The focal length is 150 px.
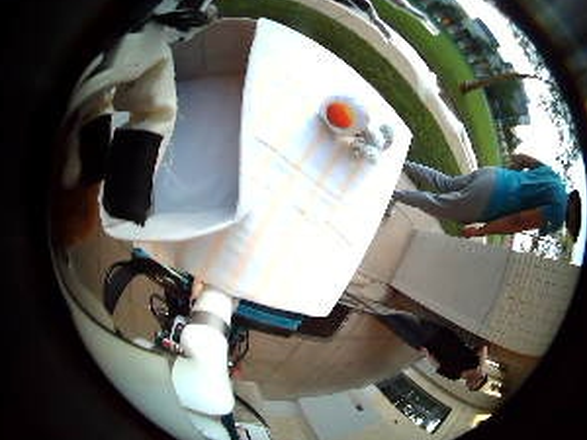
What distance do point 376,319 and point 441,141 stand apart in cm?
290.5

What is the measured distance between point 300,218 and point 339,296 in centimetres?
26.7

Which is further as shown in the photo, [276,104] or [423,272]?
[423,272]

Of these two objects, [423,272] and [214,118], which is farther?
[423,272]

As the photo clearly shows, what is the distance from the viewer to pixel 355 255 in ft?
1.277

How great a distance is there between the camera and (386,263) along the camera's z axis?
140.1 centimetres

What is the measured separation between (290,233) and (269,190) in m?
0.107

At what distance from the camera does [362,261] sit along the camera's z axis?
131.2cm

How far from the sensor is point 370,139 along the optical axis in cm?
27.1

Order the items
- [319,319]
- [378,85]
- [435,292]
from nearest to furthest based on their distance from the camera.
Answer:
[319,319]
[435,292]
[378,85]

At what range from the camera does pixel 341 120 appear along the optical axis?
9.85 inches

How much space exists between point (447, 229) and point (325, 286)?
2.894m

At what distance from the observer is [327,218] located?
0.351 metres

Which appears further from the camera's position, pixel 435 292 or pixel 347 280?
pixel 435 292

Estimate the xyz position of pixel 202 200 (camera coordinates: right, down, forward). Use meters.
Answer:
(-0.184, -0.035, 0.271)

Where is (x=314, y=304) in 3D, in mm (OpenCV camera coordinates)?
(51, 237, 383)

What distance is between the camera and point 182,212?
0.264 m

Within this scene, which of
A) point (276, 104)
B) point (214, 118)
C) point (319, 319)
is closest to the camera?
point (214, 118)

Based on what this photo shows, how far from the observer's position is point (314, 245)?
13.93 inches

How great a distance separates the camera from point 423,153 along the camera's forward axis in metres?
1.329

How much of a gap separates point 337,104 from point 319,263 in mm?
368

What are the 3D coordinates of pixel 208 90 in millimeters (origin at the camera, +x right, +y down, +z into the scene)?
(-193, -262, 215)

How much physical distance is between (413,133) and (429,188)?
0.764m
